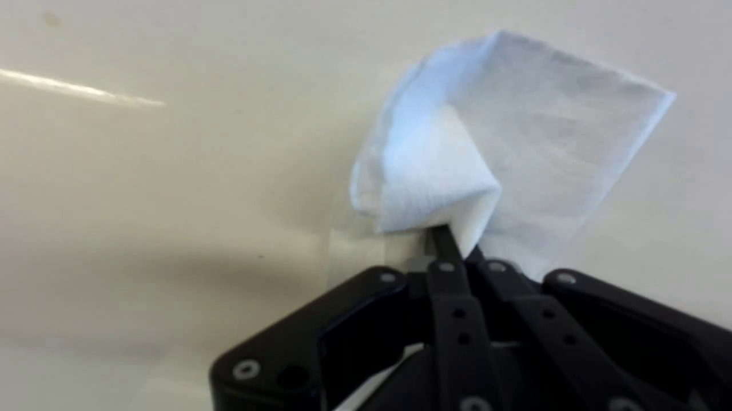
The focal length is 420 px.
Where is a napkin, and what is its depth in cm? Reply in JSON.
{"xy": [549, 125], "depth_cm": 16.1}
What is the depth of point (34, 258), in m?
0.16
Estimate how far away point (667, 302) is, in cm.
19.1
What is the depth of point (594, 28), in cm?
15.5
